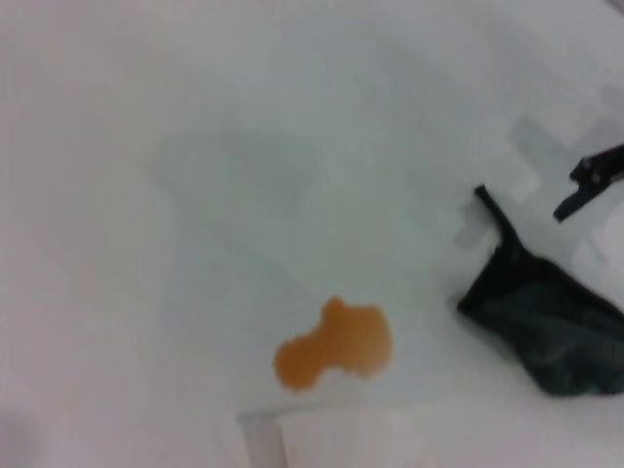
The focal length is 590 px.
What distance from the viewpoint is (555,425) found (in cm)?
36.0

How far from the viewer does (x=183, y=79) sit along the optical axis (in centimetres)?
38.7

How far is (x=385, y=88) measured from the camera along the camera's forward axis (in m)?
0.463

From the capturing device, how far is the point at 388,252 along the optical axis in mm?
379

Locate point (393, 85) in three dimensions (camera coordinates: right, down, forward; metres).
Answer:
(0.069, -0.120, 0.468)

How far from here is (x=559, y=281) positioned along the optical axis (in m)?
0.409

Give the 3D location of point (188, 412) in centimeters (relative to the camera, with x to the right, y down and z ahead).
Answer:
(-5.5, 8.3, 28.1)

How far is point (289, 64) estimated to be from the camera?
1.424 ft

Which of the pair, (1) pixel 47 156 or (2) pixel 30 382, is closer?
(2) pixel 30 382

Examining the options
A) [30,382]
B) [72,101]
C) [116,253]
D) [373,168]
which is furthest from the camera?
[373,168]

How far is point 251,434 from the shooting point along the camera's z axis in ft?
0.940

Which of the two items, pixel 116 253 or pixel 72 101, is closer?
pixel 116 253

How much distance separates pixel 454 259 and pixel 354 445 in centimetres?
15.1

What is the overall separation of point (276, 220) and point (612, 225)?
0.970 ft

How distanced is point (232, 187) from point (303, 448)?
0.154 metres

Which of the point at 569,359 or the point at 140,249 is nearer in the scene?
the point at 140,249

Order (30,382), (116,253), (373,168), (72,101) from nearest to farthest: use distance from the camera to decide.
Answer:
(30,382), (116,253), (72,101), (373,168)

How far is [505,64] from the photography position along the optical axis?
1.798 ft

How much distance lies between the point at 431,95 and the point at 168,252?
0.269 metres

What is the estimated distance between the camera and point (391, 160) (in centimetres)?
42.4

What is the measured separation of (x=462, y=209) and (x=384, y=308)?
0.377 ft

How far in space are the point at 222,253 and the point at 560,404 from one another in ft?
0.747

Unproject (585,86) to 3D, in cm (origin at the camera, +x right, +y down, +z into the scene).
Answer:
(27.2, -14.7, 58.4)
